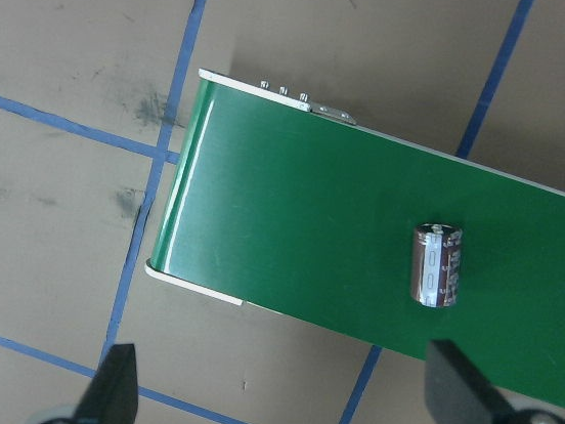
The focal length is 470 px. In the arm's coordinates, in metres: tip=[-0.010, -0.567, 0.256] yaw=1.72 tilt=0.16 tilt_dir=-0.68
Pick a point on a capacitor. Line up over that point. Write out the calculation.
Capacitor: at (436, 245)
Spot straight below the gripper: (287, 207)
Offset right in the picture ≈ 0.101 m
Offset up in the picture ≈ -0.021 m
Picture right, in the arm's axes = (cos(yaw), sin(yaw)) = (cos(1.72), sin(1.72)) = (-0.149, 0.989)
Picture up, in the arm's axes = (-sin(yaw), cos(yaw)) = (-0.989, -0.149)
Move = offset right · picture right + offset up · picture up = 0.101 · (-0.149, 0.989) + (-0.021) · (-0.989, -0.149) = (0.006, 0.103) m
New position = tip + move = (-0.010, -0.567) + (0.006, 0.103) = (-0.004, -0.464) m
Distance to move = √(0.006² + 0.103²) = 0.103 m
Already lined up (within 0.02 m)? 0.103 ≥ 0.02, so no
